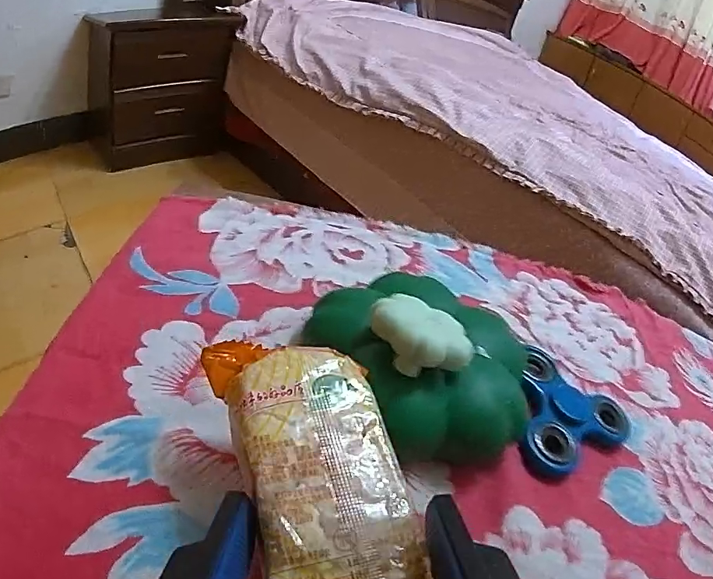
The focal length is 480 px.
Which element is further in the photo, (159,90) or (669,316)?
(159,90)

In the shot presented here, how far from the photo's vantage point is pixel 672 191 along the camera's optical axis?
1.057 m

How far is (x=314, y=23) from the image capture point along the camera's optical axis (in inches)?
53.17

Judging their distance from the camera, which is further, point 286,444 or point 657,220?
point 657,220

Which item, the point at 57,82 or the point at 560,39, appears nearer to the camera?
the point at 57,82

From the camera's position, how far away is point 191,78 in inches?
54.63

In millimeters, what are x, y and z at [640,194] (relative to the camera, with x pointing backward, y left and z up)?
(-795, -540, 208)

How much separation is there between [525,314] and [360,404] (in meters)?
0.172

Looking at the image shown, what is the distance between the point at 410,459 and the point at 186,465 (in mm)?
79

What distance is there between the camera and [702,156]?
2327mm

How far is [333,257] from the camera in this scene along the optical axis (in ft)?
0.861

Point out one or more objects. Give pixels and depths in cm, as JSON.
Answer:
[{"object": "snack packet", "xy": [332, 507], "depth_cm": 10.4}, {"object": "red cloth", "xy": [56, 491], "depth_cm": 12.3}, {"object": "spinner", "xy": [566, 421], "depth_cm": 19.4}, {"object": "green toy", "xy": [430, 398], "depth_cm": 16.0}]

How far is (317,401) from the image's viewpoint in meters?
0.123

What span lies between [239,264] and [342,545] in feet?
0.550

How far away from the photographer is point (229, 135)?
1578 mm

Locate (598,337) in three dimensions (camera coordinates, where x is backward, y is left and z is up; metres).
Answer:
(-0.271, -0.151, -0.024)

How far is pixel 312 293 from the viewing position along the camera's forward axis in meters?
0.233

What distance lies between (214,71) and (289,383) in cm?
156.5
